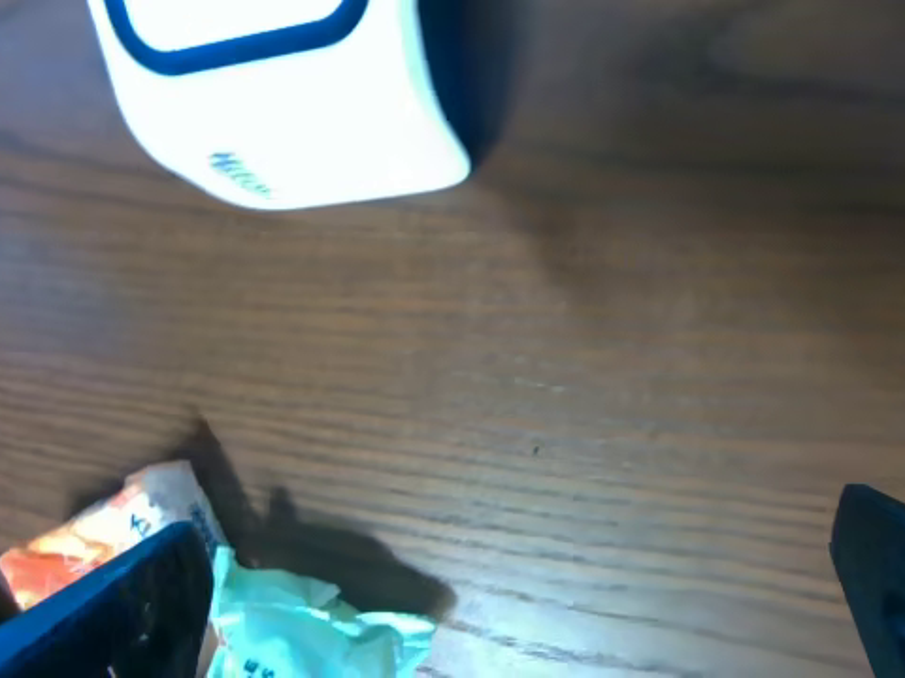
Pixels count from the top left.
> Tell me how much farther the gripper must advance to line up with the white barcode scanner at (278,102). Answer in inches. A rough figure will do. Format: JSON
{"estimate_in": 4}
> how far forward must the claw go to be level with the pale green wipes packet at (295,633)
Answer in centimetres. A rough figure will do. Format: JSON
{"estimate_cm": 6}
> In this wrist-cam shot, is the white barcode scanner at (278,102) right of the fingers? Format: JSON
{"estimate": false}
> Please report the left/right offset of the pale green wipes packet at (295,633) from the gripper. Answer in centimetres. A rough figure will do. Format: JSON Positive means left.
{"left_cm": 6}
